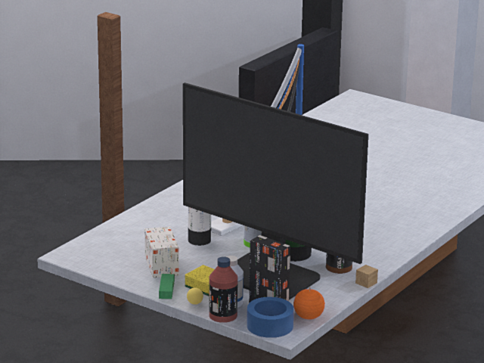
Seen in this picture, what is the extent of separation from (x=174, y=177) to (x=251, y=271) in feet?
8.483

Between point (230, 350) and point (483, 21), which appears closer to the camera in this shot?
point (230, 350)

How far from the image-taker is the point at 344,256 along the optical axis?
12.023 ft

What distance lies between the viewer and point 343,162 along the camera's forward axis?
3.573 metres

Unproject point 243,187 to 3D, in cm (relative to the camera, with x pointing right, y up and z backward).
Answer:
(0.3, -1.4, -378.6)

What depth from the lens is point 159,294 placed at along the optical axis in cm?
372.5

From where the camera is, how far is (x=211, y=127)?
3.786 metres

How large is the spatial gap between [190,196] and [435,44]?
1.982 metres

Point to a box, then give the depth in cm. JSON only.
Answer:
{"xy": [268, 268], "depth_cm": 364.0}

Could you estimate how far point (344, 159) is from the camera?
356.9 centimetres

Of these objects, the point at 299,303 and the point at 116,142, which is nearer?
the point at 299,303

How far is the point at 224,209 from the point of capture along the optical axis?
12.628ft

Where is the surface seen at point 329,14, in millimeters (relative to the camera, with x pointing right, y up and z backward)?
(344, 656, -6090)

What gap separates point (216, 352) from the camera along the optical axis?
4.979 m

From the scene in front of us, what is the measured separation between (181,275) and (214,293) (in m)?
0.254

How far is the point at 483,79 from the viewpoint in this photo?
630.7 cm

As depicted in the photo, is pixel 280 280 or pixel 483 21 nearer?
pixel 280 280

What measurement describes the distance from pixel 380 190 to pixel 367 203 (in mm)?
96
